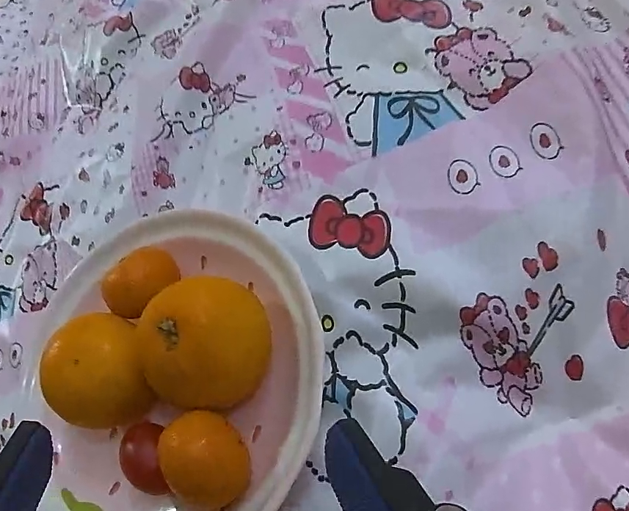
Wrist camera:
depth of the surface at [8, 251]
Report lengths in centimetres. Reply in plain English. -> About 31.6 cm from the camera.
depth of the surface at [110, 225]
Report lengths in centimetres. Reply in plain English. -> About 27.2 cm from the camera.
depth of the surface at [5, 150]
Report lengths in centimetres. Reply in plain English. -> About 38.3 cm from the camera.
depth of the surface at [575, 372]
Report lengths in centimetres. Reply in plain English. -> About 16.0 cm from the camera.
